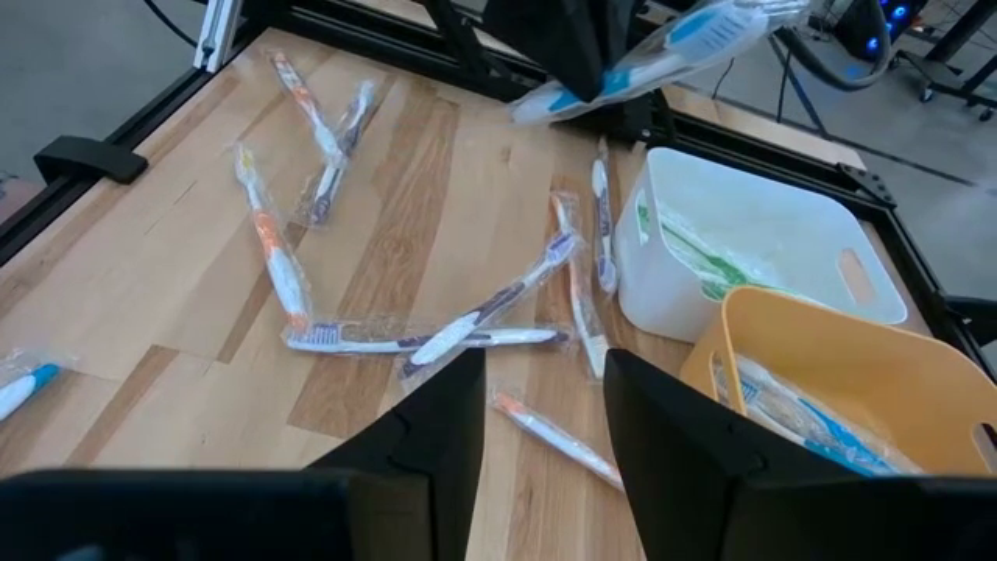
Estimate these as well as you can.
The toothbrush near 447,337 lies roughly 0.220 m from the fingertips.
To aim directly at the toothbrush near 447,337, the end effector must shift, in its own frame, down.
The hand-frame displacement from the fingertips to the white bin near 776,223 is 0.243 m right, 0.055 m down and 0.353 m forward.
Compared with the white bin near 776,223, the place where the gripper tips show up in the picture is lower.
